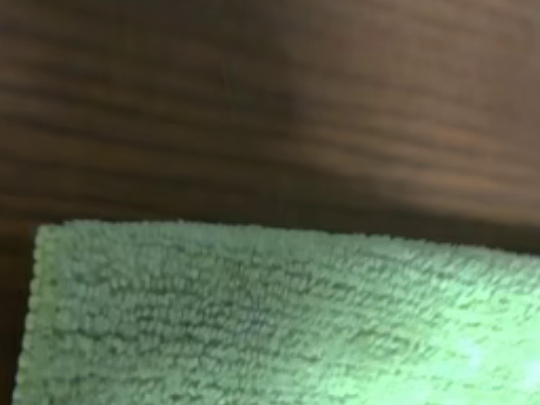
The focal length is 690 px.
Which of the surface at (x=441, y=186) and the cloth seen at (x=418, y=380) is the camera farther from?
the surface at (x=441, y=186)

Which one is more distant from the lens: the surface at (x=205, y=258) or the surface at (x=271, y=203)?
the surface at (x=271, y=203)

What's the z-distance of the surface at (x=39, y=43) from the camera? Roughly is fine.
14cm

Camera-to-surface at (x=188, y=214) range? Roughly is fine.
15cm

How far apart are the cloth seen at (x=418, y=380) and the surface at (x=131, y=146) in real space, point to point? Roughly is fine.
8cm

Tell me the distance from the viewpoint to the surface at (x=536, y=387). Roughly is fine.
17cm

